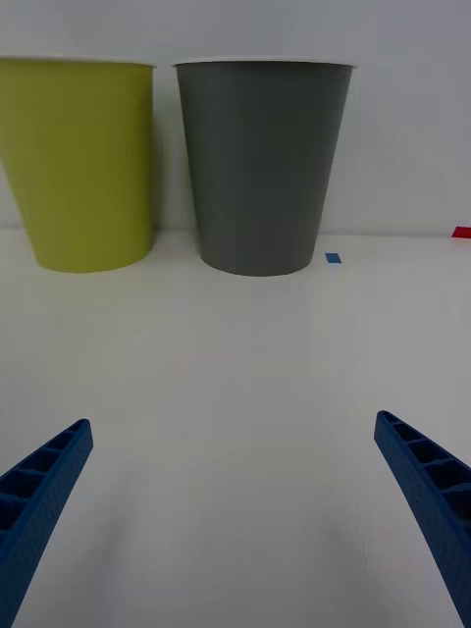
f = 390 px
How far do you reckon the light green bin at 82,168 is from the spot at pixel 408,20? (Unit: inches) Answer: about 17.4 inches
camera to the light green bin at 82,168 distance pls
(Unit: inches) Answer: about 16.4 inches
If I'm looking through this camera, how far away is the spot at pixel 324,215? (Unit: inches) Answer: about 24.3 inches
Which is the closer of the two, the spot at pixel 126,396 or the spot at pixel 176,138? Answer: the spot at pixel 126,396
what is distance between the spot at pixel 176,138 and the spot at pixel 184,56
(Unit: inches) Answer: about 4.1 inches
